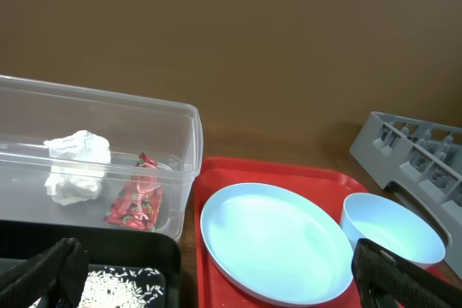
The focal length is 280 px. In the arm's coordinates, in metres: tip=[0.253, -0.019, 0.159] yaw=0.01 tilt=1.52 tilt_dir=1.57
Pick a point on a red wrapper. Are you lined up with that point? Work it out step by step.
Red wrapper: pixel (133, 213)
Where the gripper would land if it went straight down: below the image
Gap right in the image ≈ -0.070 m
Gap up in the image ≈ 0.180 m
Image right, in the arm's axes = (cos(yaw), sin(yaw)) = (cos(0.01), sin(0.01)) = (1.000, 0.010)
Image up, in the arm's axes = (-sin(yaw), cos(yaw)) = (-0.010, 1.000)
Move = gap right × image right + gap up × image up = -0.070 × (1.000, 0.010) + 0.180 × (-0.010, 1.000) = (-0.072, 0.179) m
Target = tip + move = (0.253, -0.019) + (-0.072, 0.179) = (0.181, 0.160) m
Length of the move = √((-0.072)² + 0.179²) = 0.193 m
Lined up (within 0.02 m)? 0.193 ≥ 0.02, so no
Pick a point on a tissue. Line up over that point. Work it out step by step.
Tissue: pixel (74, 183)
Where the gripper would land if it went straight down: below the image
Gap right in the image ≈ -0.142 m
Gap up in the image ≈ 0.195 m
Image right, in the arm's axes = (cos(yaw), sin(yaw)) = (cos(0.01), sin(0.01)) = (1.000, 0.010)
Image up, in the arm's axes = (-sin(yaw), cos(yaw)) = (-0.010, 1.000)
Move = gap right × image right + gap up × image up = -0.142 × (1.000, 0.010) + 0.195 × (-0.010, 1.000) = (-0.144, 0.194) m
Target = tip + move = (0.253, -0.019) + (-0.144, 0.194) = (0.109, 0.175) m
Length of the move = √((-0.144)² + 0.194²) = 0.242 m
Lined up already (within 0.02 m)? 0.242 ≥ 0.02, so no
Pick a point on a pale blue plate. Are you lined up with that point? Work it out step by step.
Pale blue plate: pixel (277, 244)
Where the gripper would land if it went straight down: below the image
Gap right in the image ≈ 0.107 m
Gap up in the image ≈ 0.178 m
Image right, in the arm's axes = (cos(yaw), sin(yaw)) = (cos(0.01), sin(0.01)) = (1.000, 0.010)
Image up, in the arm's axes = (-sin(yaw), cos(yaw)) = (-0.010, 1.000)
Move = gap right × image right + gap up × image up = 0.107 × (1.000, 0.010) + 0.178 × (-0.010, 1.000) = (0.105, 0.179) m
Target = tip + move = (0.253, -0.019) + (0.105, 0.179) = (0.358, 0.160) m
Length of the move = √(0.105² + 0.179²) = 0.208 m
Lined up (within 0.02 m)? 0.208 ≥ 0.02, so no
